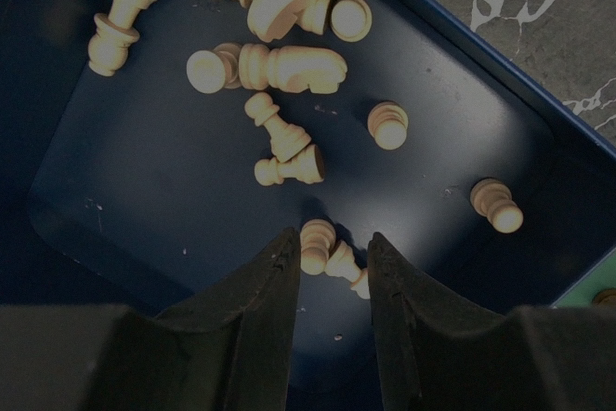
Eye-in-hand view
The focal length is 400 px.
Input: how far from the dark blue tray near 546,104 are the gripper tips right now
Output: 3.3 inches, roughly.
